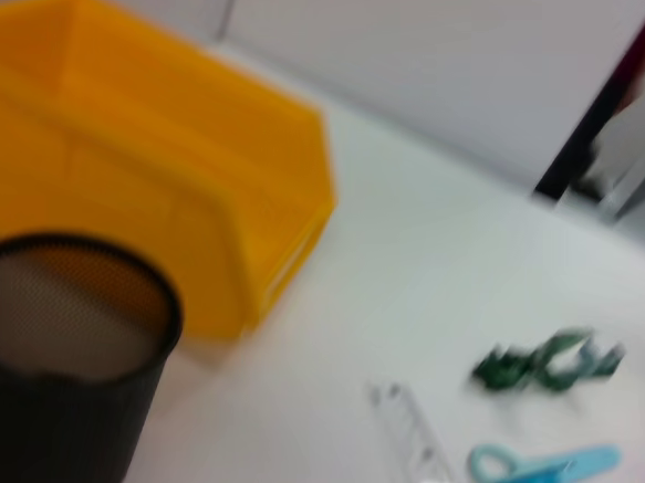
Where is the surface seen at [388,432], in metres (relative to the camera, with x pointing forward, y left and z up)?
(0.394, -0.039, -0.112)

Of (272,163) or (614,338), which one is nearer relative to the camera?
(272,163)

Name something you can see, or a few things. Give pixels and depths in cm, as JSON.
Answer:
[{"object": "yellow trash can", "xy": [143, 149], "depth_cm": 32.3}, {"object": "pen holder", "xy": [70, 370], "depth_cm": 32.2}]

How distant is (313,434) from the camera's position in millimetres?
374

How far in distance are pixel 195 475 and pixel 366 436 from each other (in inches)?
4.10

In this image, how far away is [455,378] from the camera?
450 mm

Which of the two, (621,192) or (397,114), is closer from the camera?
(397,114)

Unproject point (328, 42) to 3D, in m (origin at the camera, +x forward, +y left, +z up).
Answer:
(0.755, -0.006, 0.222)

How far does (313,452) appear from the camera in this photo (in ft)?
1.196

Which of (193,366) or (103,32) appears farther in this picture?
(103,32)

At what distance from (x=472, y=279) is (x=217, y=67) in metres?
0.266

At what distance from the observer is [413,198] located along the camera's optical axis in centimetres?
62.1

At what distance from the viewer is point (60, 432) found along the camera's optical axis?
0.797ft

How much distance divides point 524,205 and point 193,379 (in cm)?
43.8

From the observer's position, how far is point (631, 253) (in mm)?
689

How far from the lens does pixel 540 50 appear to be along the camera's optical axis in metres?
0.694

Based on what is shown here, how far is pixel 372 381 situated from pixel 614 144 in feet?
6.071

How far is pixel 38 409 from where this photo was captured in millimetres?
231
